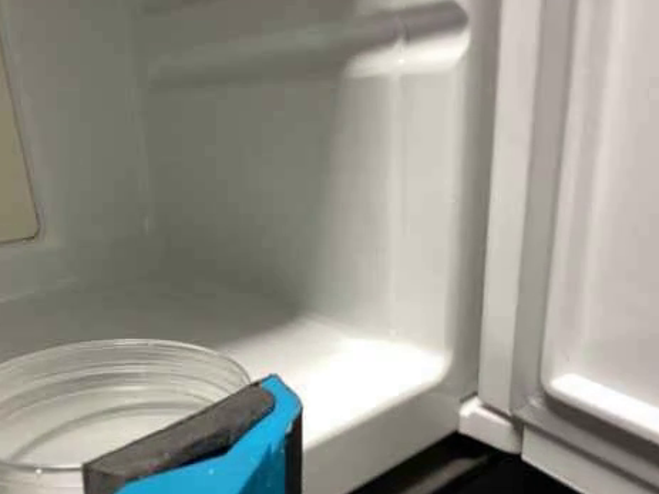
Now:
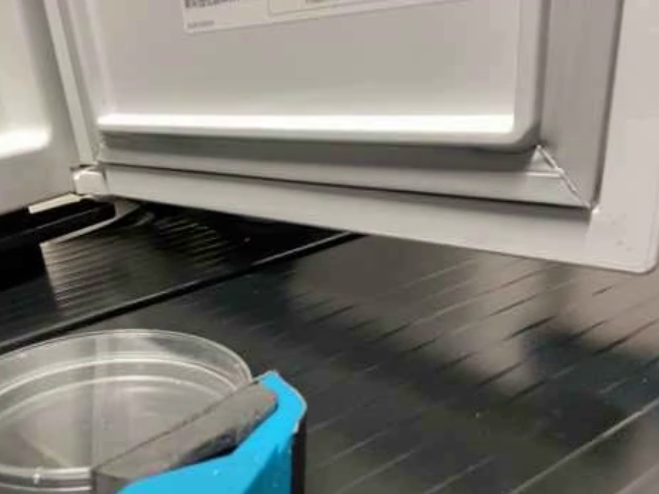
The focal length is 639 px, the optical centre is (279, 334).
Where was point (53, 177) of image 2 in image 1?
[440, 417]
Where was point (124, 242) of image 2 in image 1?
out of view
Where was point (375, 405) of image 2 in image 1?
out of view
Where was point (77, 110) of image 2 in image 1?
[503, 344]
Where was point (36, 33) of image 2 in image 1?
[465, 238]
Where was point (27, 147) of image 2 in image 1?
[420, 384]
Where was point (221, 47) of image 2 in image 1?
out of view
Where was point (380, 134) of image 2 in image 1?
out of view
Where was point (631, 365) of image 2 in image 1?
out of view
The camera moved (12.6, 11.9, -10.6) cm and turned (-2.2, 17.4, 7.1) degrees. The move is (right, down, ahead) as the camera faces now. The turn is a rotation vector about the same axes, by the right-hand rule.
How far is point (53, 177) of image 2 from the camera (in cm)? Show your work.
In image 1: (440, 417)
Lens distortion: small
Without the rotation = (440, 417) rotated by (2.2, -17.4, -7.1) degrees = (250, 382)
Shift in y = 382 − 177 = 205 px
Pixels from centre = 382 − 334 = 48 px
Depth = (focal length × move down − pixels from centre × move ahead) / shift = (639 × 11.9 − 48 × (-10.6)) / 205 = (7604.1 − (-508.8)) / 205 = 8112.9 / 205 = 39.6 cm
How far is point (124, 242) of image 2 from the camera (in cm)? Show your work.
In image 1: out of view, so can't triangulate
Depth ≈ 41.0 cm
